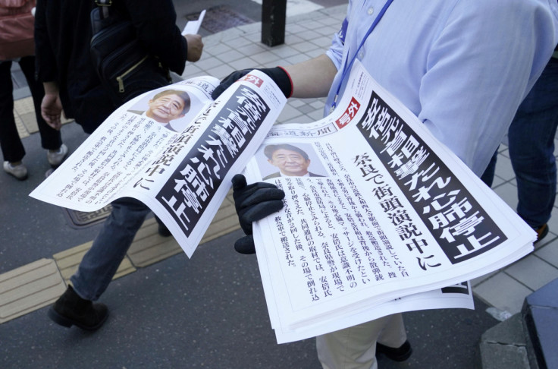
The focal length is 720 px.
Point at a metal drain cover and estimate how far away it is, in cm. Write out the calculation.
Location: (220, 19)
Edge pixels: (186, 18), (253, 21)
Apparent span = √((253 - 186)² + (21 - 18)²) = 67 px
Real span ≈ 36.5 cm
Depth = focal length × real span / apparent span = 720 × 36.5 / 67 = 392.2 cm
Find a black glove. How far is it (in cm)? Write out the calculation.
Location: (268, 71)
Edge pixels: (215, 87), (289, 78)
Apparent span = √((289 - 215)² + (87 - 78)²) = 75 px
Real span ≈ 13.3 cm
Depth = focal length × real span / apparent span = 720 × 13.3 / 75 = 127.7 cm
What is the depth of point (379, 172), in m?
1.10
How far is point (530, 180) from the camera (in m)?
1.84
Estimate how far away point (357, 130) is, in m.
1.17
